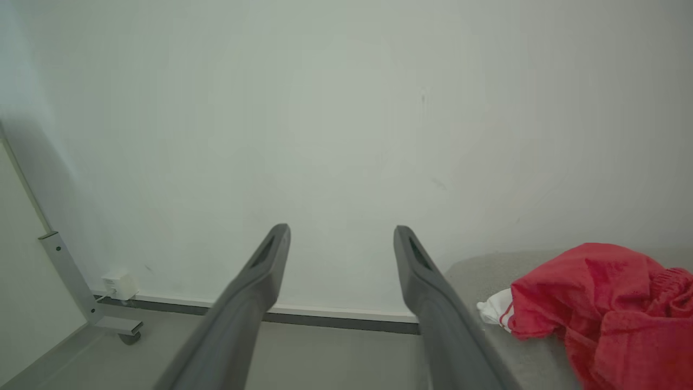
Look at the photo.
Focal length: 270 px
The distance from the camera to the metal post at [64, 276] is 74 centimeters.
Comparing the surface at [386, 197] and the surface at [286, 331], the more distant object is the surface at [286, 331].
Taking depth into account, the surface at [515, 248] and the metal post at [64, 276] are 121 centimeters apart.
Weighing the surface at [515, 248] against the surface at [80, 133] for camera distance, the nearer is the surface at [515, 248].
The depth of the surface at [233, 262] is 78 centimeters.
